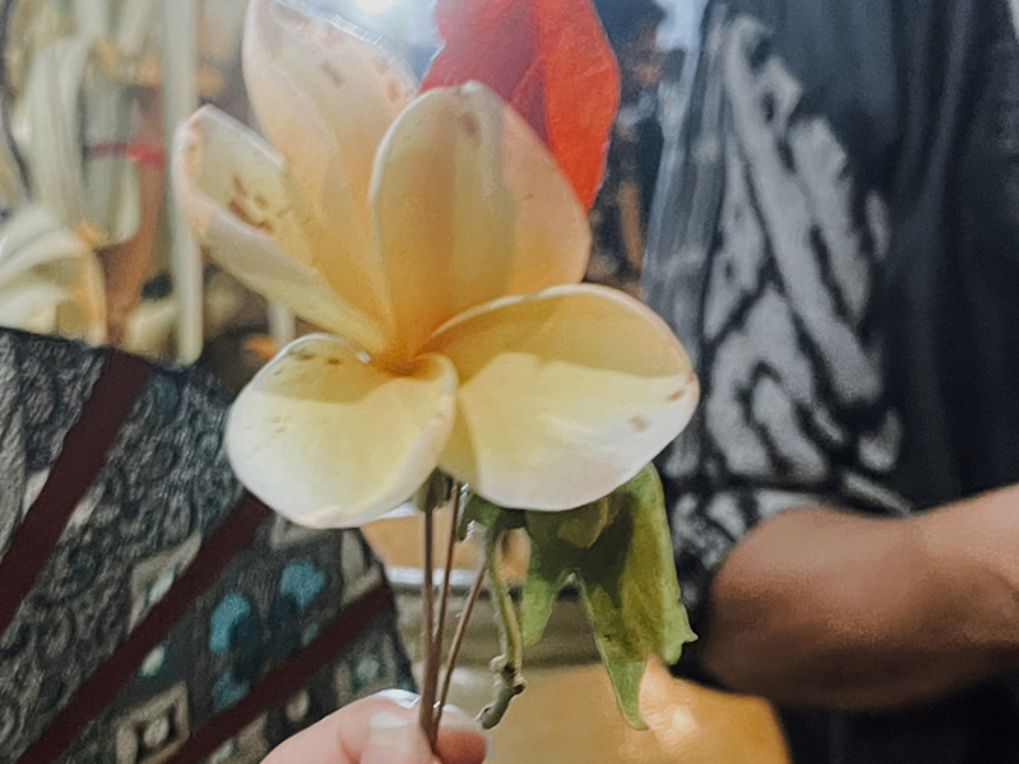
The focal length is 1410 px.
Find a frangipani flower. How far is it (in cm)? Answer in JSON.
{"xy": [416, 293], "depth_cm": 19.6}
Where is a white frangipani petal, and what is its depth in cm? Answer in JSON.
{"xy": [328, 128], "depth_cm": 20.0}
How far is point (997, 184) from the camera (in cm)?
27.2
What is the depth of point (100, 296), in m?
0.28
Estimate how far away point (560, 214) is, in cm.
19.6
